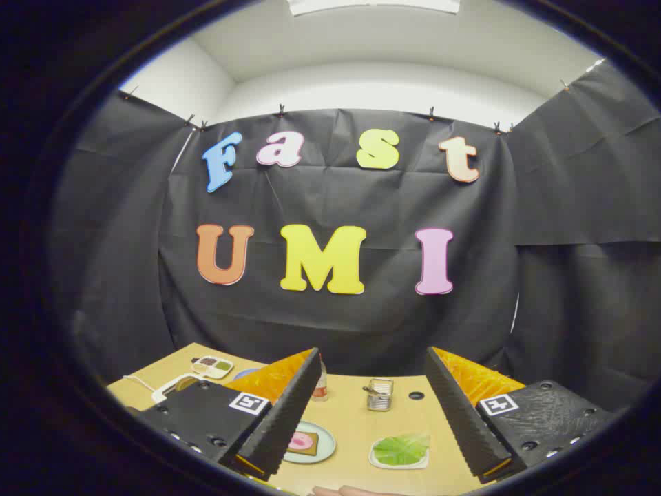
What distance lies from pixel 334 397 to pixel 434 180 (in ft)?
3.520

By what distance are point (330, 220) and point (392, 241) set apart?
0.272m

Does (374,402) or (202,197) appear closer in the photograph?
(374,402)

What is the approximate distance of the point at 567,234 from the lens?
44.2cm

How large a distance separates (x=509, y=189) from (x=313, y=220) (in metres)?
0.939

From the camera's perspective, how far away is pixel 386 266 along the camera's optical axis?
0.867 metres

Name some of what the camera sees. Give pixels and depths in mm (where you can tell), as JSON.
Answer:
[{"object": "desk", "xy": [357, 427]}, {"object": "plate", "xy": [325, 441]}, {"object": "small metal holder", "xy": [380, 393], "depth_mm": 491}, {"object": "white toaster", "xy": [169, 388]}, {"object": "bottle", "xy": [321, 386]}, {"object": "white tray", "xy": [379, 459]}]

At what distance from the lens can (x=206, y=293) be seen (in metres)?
0.939

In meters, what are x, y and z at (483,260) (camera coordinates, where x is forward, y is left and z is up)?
(0.787, -0.651, -0.062)

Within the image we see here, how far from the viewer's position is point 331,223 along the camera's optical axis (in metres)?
0.912

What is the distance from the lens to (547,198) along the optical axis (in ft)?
1.778

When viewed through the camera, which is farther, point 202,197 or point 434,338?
point 202,197

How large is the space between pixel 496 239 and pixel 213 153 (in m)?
1.546

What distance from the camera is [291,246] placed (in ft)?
3.057

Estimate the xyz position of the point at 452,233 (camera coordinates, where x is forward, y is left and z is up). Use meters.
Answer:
(0.820, -0.503, 0.074)

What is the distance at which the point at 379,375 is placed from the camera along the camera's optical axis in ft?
2.714

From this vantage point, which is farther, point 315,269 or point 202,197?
point 202,197

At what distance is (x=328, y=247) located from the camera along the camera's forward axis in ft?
2.986
